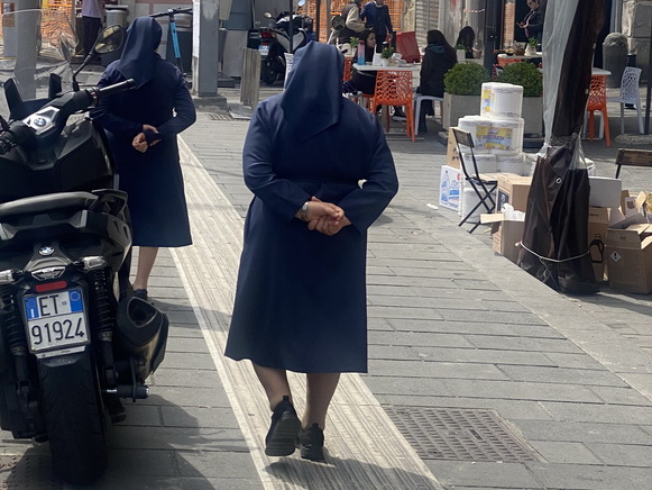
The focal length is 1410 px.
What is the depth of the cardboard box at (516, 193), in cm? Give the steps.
Edge pixels: (514, 174), (515, 210)
True size ≈ 26.2 cm
Size in pixels = sqrt((515 - 514)^2 + (210 - 174)^2) = 36 px
Distance = focal length * true size / size in pixels = 1410 * 26.2 / 36 = 1026.2 cm
